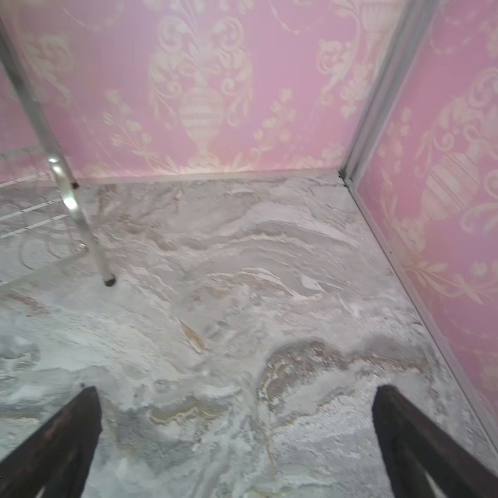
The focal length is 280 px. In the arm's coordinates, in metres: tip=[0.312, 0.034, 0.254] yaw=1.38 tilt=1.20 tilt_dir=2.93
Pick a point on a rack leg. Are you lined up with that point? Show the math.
Rack leg: at (89, 241)
Going straight down, the gripper lands at: (221, 474)
Offset right in the image ≈ -0.164 m
Offset up in the image ≈ 0.201 m
Image right, in the arm's axes = (cos(yaw), sin(yaw)) = (cos(1.38), sin(1.38)) = (0.190, 0.982)
Image up, in the arm's axes = (-sin(yaw), cos(yaw)) = (-0.982, 0.190)
Move = offset right · image right + offset up · image up = -0.164 · (0.190, 0.982) + 0.201 · (-0.982, 0.190) = (-0.229, -0.123) m
Goal = tip + move = (0.312, 0.034) + (-0.229, -0.123) = (0.083, -0.089) m
Length of the move = √((-0.229)² + (-0.123)²) = 0.260 m
Lined up (within 0.02 m)? 0.260 ≥ 0.02, so no
